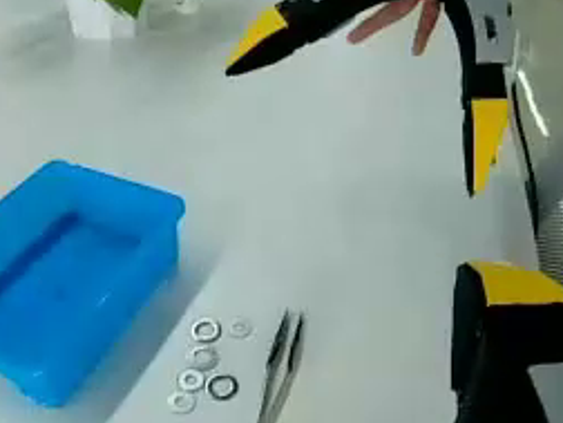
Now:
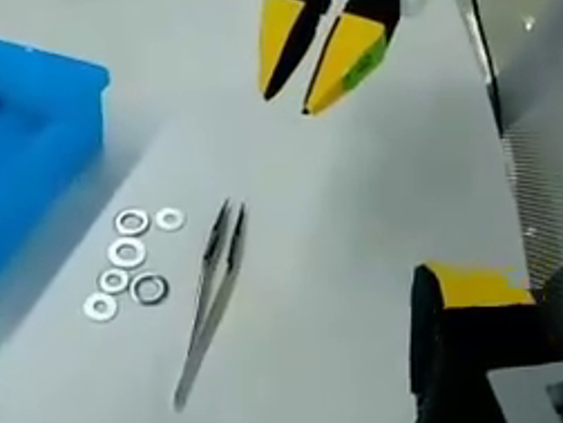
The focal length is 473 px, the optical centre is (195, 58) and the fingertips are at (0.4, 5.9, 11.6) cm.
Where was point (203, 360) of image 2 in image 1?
out of view
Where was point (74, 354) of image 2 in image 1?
out of view
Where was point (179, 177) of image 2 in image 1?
[246, 291]
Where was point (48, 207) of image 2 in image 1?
[131, 318]
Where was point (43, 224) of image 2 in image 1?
[127, 333]
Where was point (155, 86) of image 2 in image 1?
[220, 199]
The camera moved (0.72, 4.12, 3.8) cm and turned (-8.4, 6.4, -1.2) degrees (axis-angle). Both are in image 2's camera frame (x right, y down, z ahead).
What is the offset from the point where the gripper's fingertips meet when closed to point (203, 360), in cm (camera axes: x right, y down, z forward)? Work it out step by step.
Match in image 1: out of view, so can't triangulate
Estimated depth ~ 17.6 cm
Right of the camera ~ 0.3 cm
Down from the camera ~ 13.2 cm
From the fingertips = (right, down, depth) - fingertips = (0.3, 13.2, 17.6) - (0.4, 5.9, 11.6) = (-0.1, 7.3, 6.0) cm
Between the fingers? no
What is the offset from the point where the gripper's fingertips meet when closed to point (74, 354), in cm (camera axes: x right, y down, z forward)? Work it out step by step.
Match in image 1: out of view, so can't triangulate
Estimated depth ~ 17.4 cm
Right of the camera ~ -5.3 cm
Down from the camera ~ 13.1 cm
From the fingertips = (right, down, depth) - fingertips = (-5.3, 13.1, 17.4) - (0.4, 5.9, 11.6) = (-5.7, 7.2, 5.8) cm
Between the fingers? no
